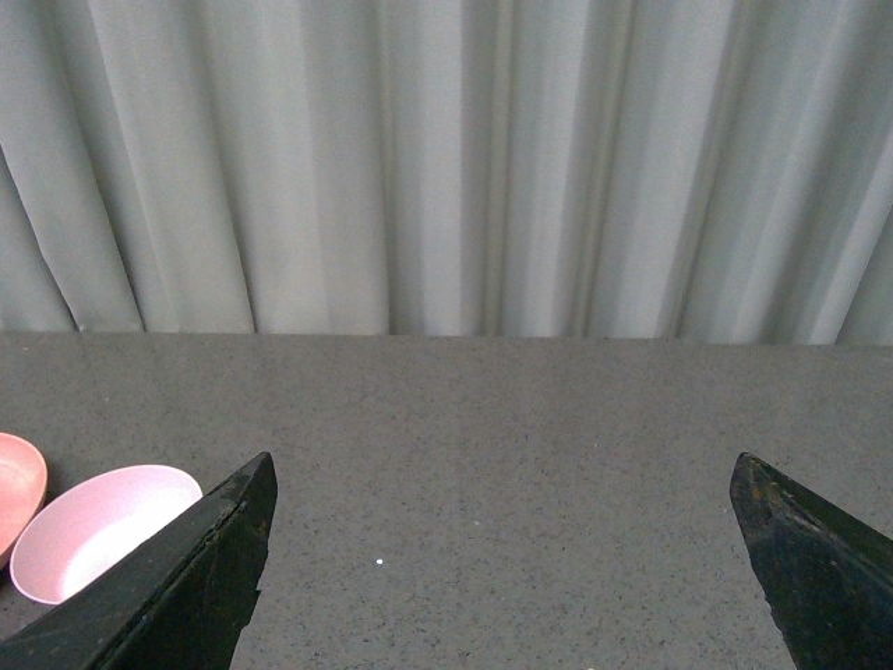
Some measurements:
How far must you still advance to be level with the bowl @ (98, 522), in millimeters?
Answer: 222 millimeters.
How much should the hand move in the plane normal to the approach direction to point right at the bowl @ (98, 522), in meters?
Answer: Left: 0.279 meters; down: 0.265 meters.
